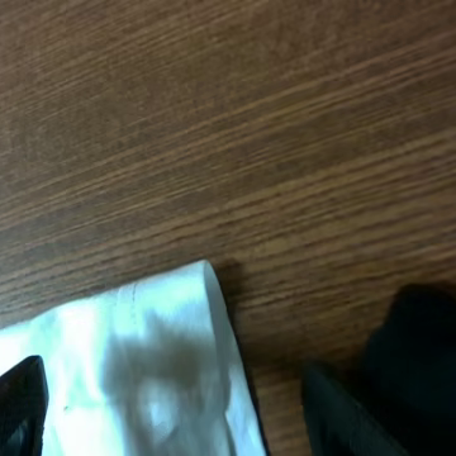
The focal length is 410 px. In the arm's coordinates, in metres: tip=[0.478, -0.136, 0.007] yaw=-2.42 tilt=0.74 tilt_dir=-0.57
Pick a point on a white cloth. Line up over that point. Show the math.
White cloth: pixel (134, 346)
Spot straight below the gripper: (197, 373)
Gap right in the picture ≈ -0.018 m
Gap up in the picture ≈ 0.007 m
Picture right, in the arm's axes = (cos(yaw), sin(yaw)) = (cos(-2.42), sin(-2.42)) = (-0.751, -0.661)
Picture up, in the arm's axes = (-sin(yaw), cos(yaw)) = (0.661, -0.751)
Move = gap right × picture right + gap up × picture up = -0.018 × (-0.751, -0.661) + 0.007 × (0.661, -0.751) = (0.018, 0.007) m
Goal = tip + move = (0.478, -0.136) + (0.018, 0.007) = (0.496, -0.129) m
Distance to move = √(0.018² + 0.007²) = 0.019 m
Lined up before the move (within 0.02 m)? 0.019 < 0.02, so yes
